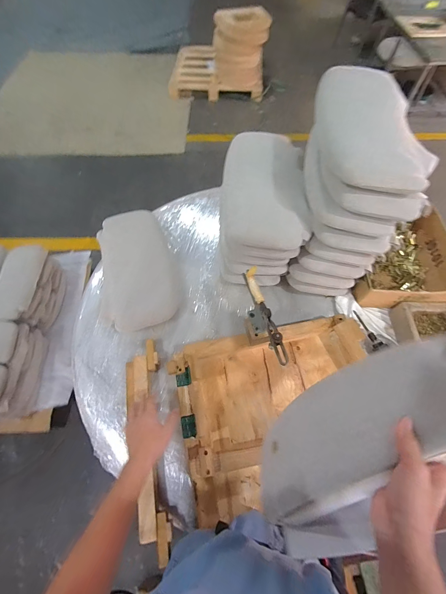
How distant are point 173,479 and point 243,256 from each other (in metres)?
0.594

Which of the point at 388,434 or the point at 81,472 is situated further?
the point at 81,472

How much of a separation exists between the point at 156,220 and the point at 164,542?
93.6cm

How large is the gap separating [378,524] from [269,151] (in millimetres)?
854

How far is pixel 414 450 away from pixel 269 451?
0.286 meters

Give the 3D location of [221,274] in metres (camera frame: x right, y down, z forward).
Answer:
(-0.004, -0.080, 0.916)

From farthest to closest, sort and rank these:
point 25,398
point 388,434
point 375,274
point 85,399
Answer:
1. point 25,398
2. point 375,274
3. point 85,399
4. point 388,434

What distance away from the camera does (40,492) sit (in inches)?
51.64

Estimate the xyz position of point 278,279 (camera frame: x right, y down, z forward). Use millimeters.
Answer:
(179, -56, 853)

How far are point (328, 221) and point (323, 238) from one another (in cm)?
5.2

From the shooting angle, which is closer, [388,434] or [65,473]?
[388,434]

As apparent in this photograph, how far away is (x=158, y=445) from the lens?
0.530 m

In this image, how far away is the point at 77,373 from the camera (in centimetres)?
77.5

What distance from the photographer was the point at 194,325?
0.824 m

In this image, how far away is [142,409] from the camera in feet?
1.959

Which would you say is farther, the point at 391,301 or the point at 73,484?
the point at 73,484

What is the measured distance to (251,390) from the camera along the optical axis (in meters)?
0.723

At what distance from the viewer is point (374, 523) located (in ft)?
1.097

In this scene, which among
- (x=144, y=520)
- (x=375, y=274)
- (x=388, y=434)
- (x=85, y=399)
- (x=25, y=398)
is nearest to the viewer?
(x=388, y=434)

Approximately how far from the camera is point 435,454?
0.333 metres

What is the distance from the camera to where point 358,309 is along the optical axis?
0.814 metres

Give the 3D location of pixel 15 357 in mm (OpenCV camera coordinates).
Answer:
(-1016, 299, 1286)

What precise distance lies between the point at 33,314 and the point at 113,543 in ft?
4.456
